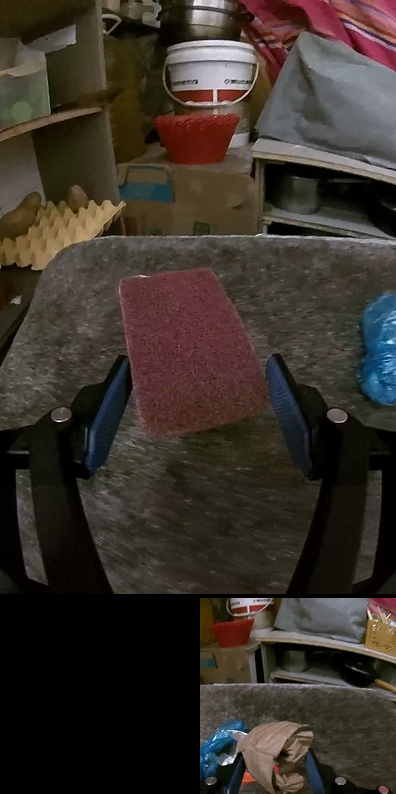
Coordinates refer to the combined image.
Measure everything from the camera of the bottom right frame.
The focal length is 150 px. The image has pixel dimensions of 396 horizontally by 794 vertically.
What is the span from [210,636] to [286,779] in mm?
927

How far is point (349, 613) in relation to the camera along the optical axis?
579mm

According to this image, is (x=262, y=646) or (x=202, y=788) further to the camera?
(x=262, y=646)

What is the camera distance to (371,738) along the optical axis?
229 mm

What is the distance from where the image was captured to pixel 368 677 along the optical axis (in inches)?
25.43

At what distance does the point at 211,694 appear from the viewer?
30.3 cm

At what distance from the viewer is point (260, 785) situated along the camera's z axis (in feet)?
0.513

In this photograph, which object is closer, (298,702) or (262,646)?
(298,702)

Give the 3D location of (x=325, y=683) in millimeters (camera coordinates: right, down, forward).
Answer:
(134, -62, 737)

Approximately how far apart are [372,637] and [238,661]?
0.581 meters

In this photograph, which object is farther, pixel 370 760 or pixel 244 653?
pixel 244 653

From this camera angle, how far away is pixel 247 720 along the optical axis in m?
0.254

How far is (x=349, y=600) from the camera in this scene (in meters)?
0.550

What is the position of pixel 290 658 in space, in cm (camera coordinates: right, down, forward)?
(-3.8, -19.6, 76.8)

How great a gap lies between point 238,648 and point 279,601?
0.452 metres

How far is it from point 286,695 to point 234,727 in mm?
151

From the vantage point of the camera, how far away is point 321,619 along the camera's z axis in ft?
2.111

